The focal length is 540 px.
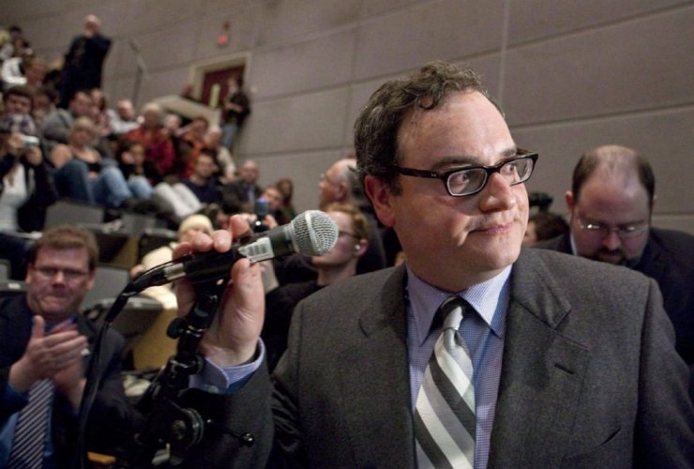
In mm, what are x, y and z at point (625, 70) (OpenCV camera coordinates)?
(2019, -1188, 3941)

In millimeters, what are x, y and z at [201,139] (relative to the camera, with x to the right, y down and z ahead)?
(-1805, -1178, 6719)

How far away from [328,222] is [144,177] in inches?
223

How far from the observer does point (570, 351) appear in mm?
949

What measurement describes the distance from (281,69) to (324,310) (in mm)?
5939

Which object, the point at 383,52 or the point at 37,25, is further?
the point at 37,25

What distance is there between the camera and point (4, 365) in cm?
175

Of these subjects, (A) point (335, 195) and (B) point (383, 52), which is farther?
(B) point (383, 52)

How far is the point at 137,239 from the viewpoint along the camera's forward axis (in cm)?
409

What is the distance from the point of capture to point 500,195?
0.94 m

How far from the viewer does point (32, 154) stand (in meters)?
3.59

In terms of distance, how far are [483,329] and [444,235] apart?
203mm

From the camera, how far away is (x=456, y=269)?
3.26ft

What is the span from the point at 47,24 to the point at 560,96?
10.3m

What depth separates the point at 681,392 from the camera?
2.98ft

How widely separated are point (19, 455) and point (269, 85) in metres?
5.75

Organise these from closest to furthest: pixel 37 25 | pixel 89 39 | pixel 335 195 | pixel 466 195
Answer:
pixel 466 195 → pixel 335 195 → pixel 89 39 → pixel 37 25

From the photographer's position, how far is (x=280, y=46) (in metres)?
6.71

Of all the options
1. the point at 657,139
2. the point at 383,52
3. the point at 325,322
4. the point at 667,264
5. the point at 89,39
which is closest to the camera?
the point at 325,322

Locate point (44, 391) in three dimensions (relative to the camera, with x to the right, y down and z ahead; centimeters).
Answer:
(-94, 49, 169)

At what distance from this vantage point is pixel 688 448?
872mm

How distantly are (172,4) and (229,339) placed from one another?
8.62 metres

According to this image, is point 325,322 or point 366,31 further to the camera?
point 366,31
